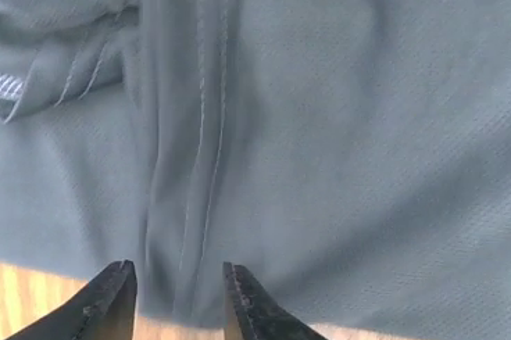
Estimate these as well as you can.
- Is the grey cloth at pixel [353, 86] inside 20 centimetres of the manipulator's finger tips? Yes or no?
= yes
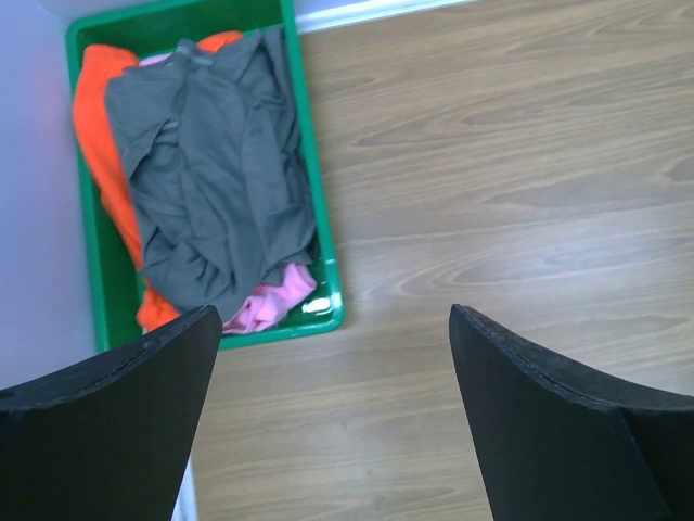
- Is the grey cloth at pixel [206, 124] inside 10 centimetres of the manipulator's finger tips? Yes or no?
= no
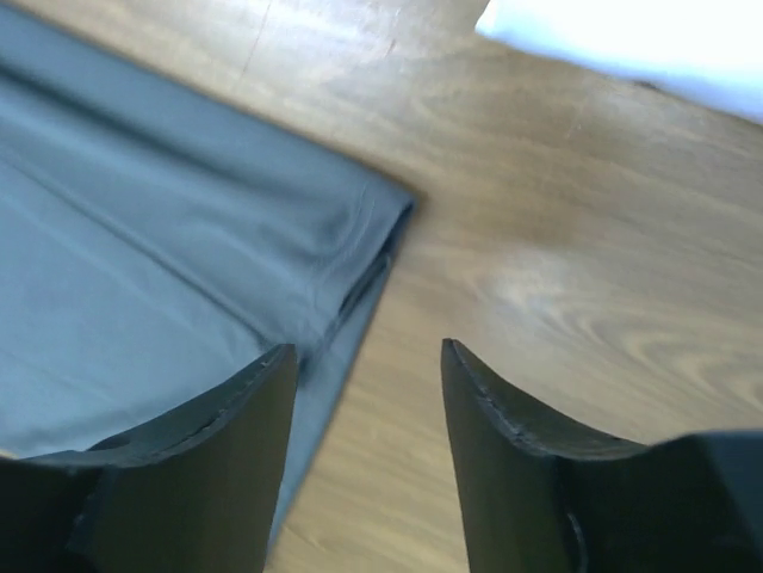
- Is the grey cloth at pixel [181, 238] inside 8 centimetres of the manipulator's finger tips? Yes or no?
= no
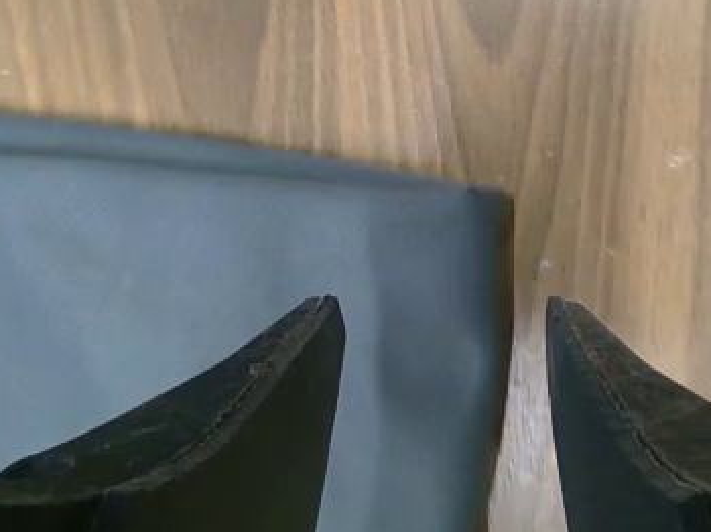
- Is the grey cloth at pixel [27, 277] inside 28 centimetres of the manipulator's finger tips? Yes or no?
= yes
